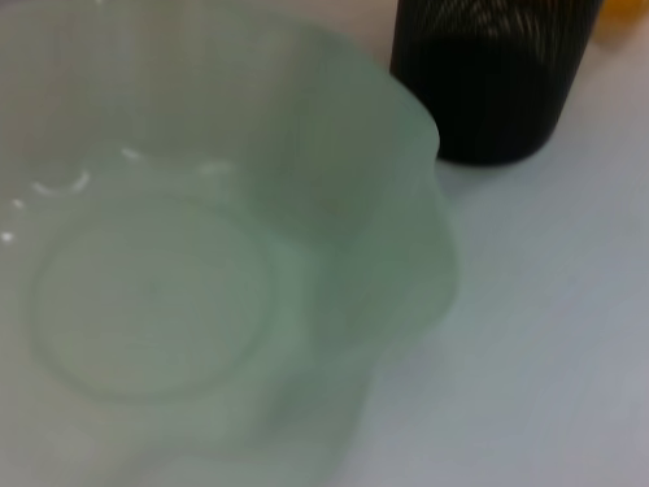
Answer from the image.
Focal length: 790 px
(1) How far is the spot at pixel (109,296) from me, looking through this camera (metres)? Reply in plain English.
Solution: The spot at pixel (109,296) sits 0.300 m from the camera.
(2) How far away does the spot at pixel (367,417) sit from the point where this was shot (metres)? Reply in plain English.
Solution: Seen from the camera, the spot at pixel (367,417) lies at a depth of 0.277 m.
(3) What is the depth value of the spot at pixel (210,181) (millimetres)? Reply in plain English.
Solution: In camera coordinates, the spot at pixel (210,181) has a depth of 334 mm.
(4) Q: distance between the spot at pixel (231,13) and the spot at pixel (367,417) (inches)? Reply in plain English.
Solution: The actual distance between the spot at pixel (231,13) and the spot at pixel (367,417) is close to 6.5 in.
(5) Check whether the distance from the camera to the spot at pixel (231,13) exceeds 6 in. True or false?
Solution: True
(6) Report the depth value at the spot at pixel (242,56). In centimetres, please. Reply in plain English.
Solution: The distance between the lens and the spot at pixel (242,56) is 31.9 cm.
